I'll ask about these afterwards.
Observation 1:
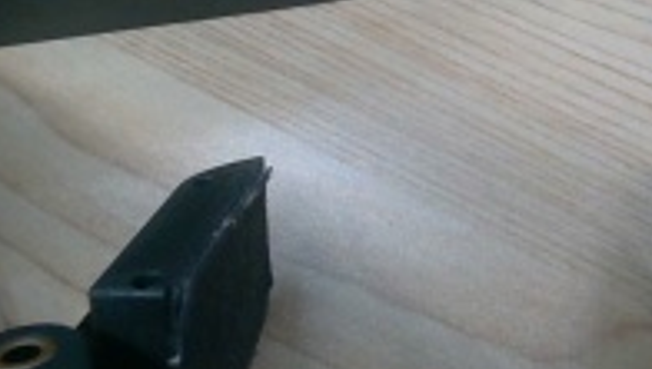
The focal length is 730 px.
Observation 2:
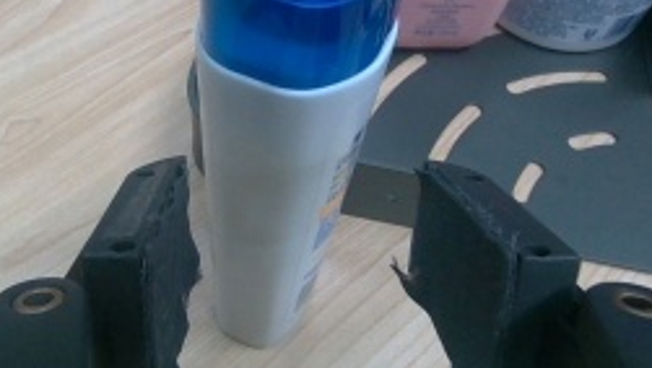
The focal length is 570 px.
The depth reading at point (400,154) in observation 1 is 119 millimeters.
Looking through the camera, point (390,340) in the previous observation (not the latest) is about 104 millimeters away.
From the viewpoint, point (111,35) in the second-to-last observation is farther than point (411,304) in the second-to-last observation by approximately 31 millimeters.
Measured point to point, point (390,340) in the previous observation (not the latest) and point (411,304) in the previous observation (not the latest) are 6 millimeters apart.
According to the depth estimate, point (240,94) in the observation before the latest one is 128 millimeters from the camera.
